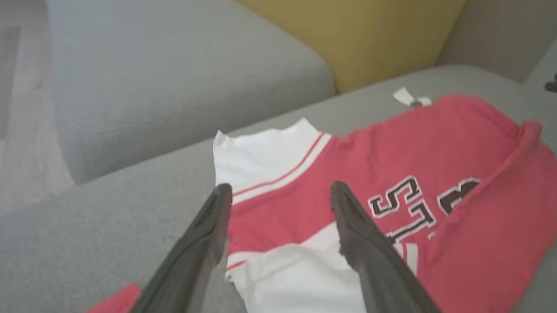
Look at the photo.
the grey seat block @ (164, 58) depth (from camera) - 0.497 meters
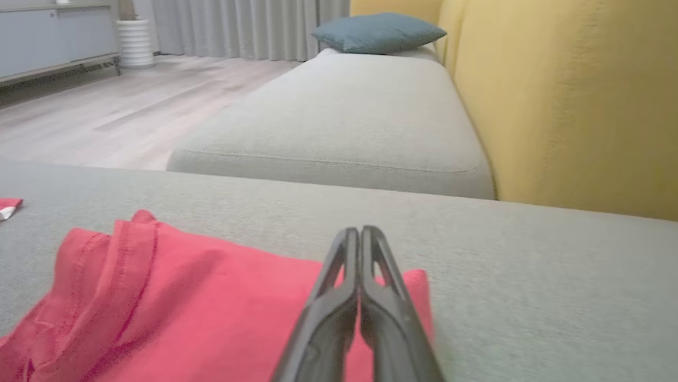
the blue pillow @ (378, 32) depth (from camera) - 1.592 meters
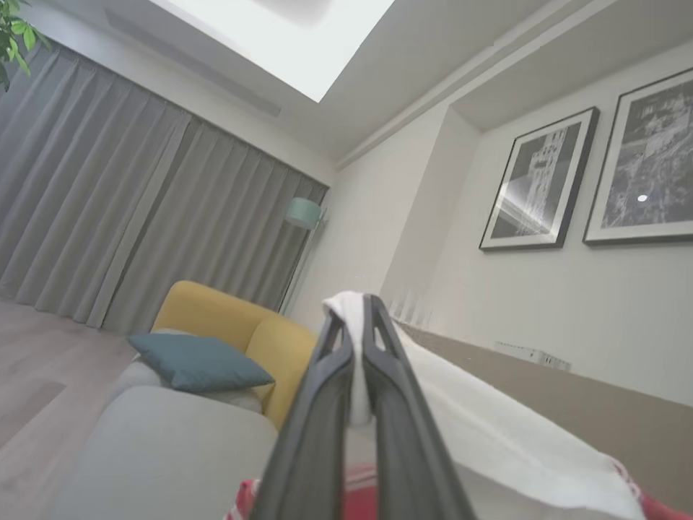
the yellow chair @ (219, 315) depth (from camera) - 2.502 meters
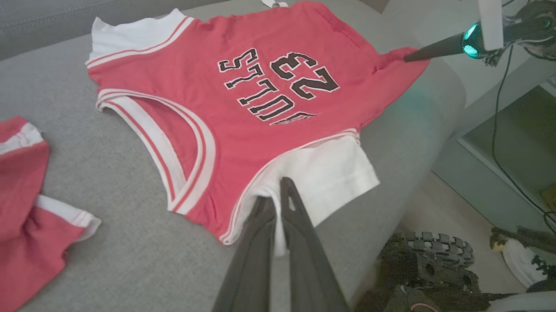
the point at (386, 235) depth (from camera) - 0.264 meters
